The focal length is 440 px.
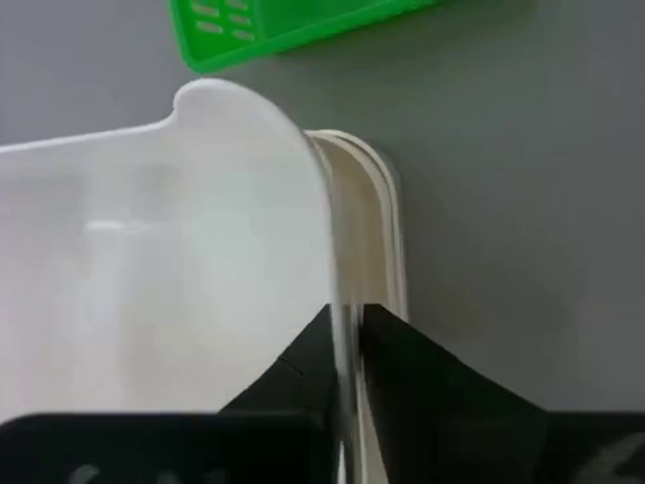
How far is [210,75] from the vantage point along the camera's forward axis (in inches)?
10.15

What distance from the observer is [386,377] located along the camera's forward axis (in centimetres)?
7.8

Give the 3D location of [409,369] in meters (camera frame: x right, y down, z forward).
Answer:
(0.014, 0.021, 0.071)

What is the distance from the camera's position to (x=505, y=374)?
0.802ft

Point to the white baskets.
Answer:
(380,217)

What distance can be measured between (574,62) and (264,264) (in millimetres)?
173

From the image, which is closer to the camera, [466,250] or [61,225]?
[61,225]

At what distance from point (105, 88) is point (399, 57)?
18.8cm

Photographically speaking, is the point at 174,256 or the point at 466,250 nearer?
the point at 174,256

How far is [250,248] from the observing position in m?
0.164

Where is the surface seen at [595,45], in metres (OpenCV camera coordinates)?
(0.126, -0.091, 0.202)

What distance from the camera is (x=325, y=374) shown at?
6.9 cm

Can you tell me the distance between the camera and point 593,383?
0.233 meters

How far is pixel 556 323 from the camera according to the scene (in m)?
0.231

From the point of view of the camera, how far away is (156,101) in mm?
270

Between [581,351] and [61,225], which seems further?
[581,351]

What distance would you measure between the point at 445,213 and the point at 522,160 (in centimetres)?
4.5

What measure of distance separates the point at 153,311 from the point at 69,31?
21.0 centimetres
